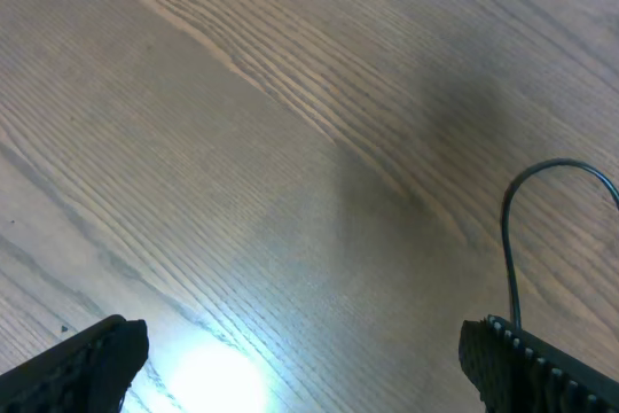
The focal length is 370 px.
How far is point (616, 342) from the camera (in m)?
0.291
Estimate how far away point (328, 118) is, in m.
0.330
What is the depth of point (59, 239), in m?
0.318
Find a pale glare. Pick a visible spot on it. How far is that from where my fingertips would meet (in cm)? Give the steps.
Where the fingertips would meet: pixel (301, 338), depth ≈ 9.5 cm
Pale glare: pixel (217, 383), depth ≈ 29.5 cm
Ahead = object depth - fingertip depth = 29.5 - 9.5 = 20.0 cm
Right of the fingertips ≈ -6.9 cm
Down from the fingertips ≈ 10.7 cm
Distance = √(ahead² + right² + down²) = √(20.0² + (-6.9)² + 10.7²) = 23.7 cm
